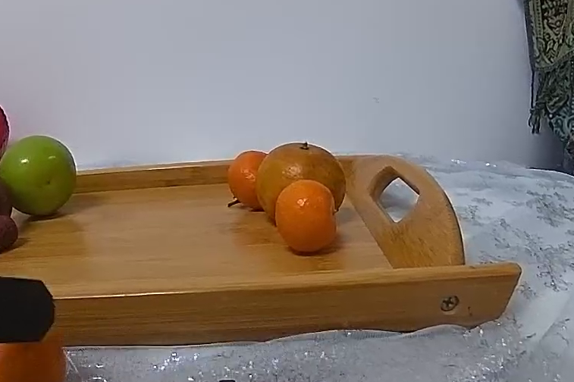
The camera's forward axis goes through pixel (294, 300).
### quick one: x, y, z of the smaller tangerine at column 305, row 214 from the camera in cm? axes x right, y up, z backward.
1.4, 2.2, -27.9

